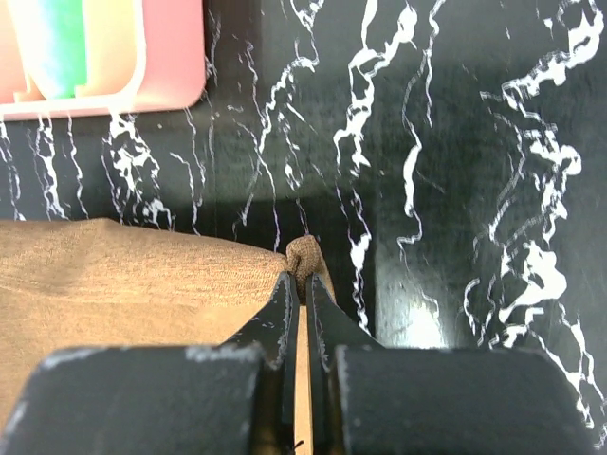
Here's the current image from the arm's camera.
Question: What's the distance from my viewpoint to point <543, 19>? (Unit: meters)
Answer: 0.226 meters

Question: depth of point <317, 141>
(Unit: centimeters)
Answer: 28.3 centimeters

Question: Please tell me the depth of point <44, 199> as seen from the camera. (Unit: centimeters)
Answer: 38.6 centimeters

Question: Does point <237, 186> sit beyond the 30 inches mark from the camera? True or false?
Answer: False

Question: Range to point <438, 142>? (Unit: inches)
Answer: 10.1 inches

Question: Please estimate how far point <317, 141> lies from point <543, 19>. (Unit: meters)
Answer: 0.162 meters

